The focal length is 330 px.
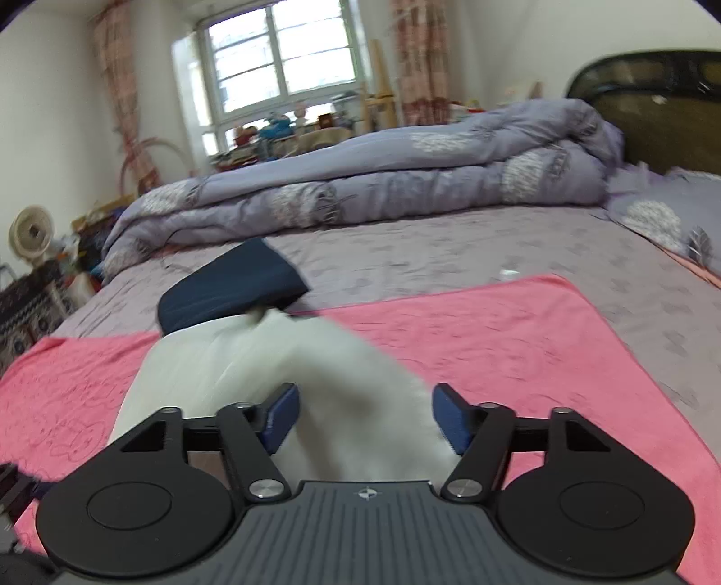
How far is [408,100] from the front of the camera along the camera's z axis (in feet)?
6.033

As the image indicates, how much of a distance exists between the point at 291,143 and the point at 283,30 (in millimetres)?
1185

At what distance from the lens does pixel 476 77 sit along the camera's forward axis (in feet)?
6.276

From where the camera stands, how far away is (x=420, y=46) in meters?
1.633

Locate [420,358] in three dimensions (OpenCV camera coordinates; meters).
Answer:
(0.066, 0.061, 0.412)

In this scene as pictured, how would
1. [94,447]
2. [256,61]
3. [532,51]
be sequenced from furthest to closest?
[256,61], [532,51], [94,447]

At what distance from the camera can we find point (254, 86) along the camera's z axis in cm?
251.6

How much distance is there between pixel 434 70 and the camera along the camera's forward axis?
68.70 inches

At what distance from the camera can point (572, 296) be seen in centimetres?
45.5

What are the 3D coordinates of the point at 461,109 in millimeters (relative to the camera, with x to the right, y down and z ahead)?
(604, -1290, 1835)

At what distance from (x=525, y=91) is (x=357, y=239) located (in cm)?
137.8

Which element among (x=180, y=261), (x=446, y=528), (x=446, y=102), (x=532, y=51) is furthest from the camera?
(x=446, y=102)

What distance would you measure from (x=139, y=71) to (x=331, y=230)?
8.039 ft

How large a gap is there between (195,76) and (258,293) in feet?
10.053

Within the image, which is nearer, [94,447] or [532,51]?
[94,447]

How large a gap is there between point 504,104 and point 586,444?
77.67 inches

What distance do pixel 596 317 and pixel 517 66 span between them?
1.793 meters

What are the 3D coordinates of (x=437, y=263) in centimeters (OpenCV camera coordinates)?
(13.8, -9.0, 65.1)

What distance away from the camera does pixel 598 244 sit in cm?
59.5

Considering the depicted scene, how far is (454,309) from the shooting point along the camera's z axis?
1.639 feet

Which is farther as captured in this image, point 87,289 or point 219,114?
point 219,114

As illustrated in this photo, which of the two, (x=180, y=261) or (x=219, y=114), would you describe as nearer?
(x=180, y=261)

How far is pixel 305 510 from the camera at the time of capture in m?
0.049
